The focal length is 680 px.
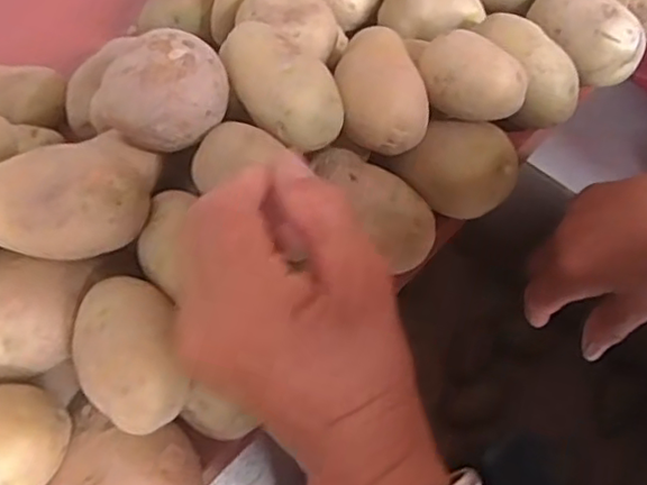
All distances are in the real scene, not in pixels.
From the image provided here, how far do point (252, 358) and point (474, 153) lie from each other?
0.594ft

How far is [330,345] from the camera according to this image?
21.9 cm

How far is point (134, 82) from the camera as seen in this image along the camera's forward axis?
0.994 ft

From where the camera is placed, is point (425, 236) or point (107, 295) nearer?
point (107, 295)

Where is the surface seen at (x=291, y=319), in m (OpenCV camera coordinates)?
(-0.009, 0.023, 0.212)

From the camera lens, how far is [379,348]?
0.227 m

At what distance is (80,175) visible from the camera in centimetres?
28.9

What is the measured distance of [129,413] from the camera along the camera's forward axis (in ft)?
0.904

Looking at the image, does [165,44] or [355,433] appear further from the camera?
[165,44]

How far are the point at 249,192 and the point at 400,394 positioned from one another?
0.274 feet

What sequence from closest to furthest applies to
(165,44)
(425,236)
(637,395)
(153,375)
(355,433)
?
(355,433) → (153,375) → (165,44) → (425,236) → (637,395)

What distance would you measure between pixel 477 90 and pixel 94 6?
276mm

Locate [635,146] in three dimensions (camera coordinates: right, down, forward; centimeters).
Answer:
(36.8, -11.2, 76.1)

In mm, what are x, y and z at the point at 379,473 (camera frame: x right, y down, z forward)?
(18, 73, 222)

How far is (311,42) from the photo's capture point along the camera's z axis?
351mm

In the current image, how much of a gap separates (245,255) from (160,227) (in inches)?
3.99

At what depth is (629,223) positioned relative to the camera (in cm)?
31.9

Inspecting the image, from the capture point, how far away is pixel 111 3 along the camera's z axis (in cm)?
45.7

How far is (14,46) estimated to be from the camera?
17.75 inches

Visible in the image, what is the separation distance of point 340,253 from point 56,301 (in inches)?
5.54

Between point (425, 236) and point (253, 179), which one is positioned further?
point (425, 236)

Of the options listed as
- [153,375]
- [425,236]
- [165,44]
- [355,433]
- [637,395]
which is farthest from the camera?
[637,395]

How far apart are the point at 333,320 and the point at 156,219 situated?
12.0 centimetres
